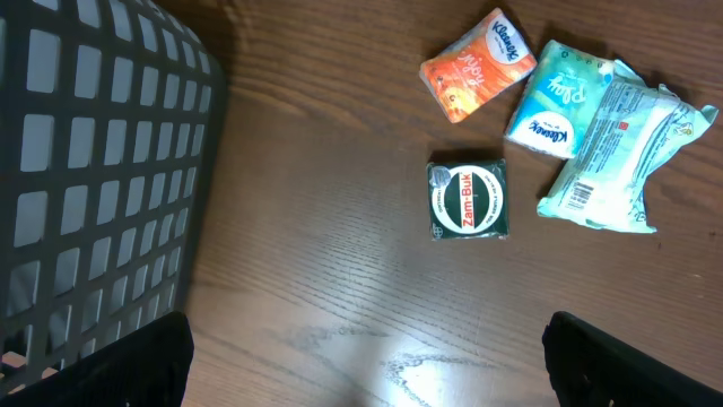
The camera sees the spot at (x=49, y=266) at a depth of 0.185 m.
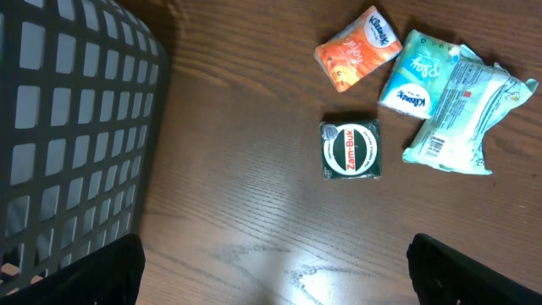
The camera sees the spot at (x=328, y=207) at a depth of 0.334 m.
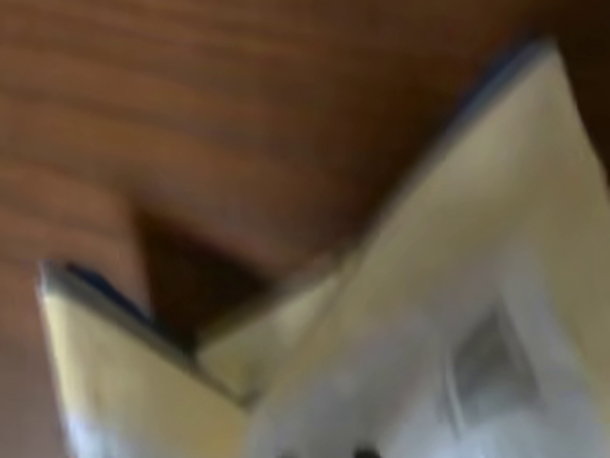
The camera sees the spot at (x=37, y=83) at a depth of 0.164 m.
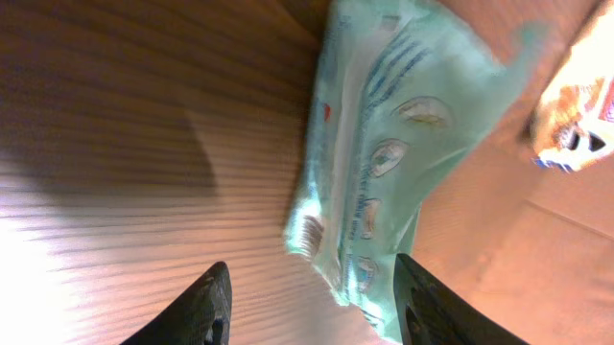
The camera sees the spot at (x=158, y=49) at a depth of 0.085 m.
